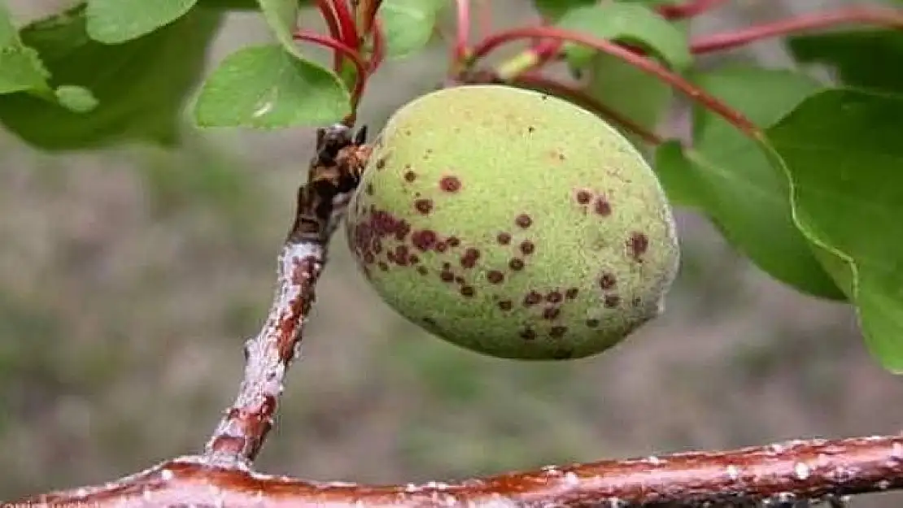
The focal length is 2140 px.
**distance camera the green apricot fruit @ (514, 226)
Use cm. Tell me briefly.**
22.3 centimeters.

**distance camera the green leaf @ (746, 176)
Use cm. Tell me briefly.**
27.0 centimeters.

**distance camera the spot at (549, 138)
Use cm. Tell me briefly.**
22.9 centimeters.

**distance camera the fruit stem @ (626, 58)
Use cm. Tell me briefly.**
25.9 centimeters.

